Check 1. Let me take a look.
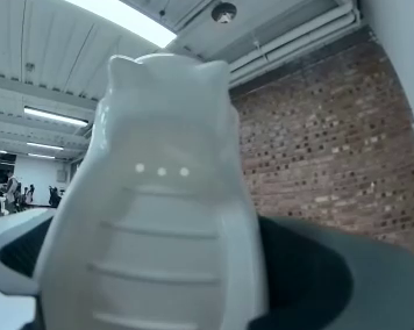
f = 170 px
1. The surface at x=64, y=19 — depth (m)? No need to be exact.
0.9
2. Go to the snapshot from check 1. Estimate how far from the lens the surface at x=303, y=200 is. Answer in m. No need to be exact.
1.7
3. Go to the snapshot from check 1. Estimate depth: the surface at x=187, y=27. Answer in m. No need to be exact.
1.4
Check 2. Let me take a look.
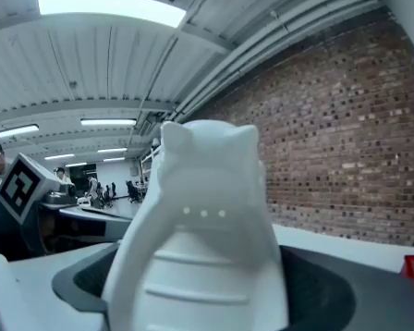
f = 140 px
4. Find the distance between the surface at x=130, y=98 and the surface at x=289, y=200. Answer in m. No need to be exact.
3.1
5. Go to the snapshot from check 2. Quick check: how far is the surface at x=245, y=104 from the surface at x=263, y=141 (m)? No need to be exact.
0.6
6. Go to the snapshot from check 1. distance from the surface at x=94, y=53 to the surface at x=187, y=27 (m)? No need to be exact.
1.1
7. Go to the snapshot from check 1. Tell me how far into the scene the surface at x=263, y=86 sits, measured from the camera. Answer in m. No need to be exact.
1.9
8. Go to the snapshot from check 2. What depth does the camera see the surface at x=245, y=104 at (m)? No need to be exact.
1.9
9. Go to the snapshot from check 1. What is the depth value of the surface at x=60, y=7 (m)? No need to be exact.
0.7
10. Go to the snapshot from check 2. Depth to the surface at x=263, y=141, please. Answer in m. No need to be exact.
1.7
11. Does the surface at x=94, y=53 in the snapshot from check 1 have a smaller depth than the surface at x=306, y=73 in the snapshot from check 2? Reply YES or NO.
NO
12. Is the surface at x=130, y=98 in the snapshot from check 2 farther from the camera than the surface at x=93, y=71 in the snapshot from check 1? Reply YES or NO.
YES
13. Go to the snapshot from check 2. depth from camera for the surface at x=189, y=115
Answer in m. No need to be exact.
3.1
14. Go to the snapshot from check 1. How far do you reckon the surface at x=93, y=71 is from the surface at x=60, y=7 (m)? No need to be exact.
1.1
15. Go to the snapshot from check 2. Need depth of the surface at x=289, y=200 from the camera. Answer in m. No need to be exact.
1.5
